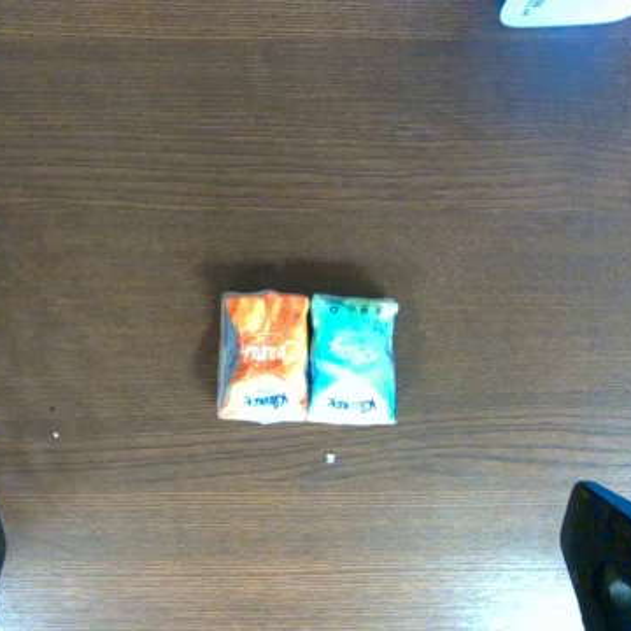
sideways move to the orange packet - Left: 13 millimetres
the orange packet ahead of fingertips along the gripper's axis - 221 millimetres
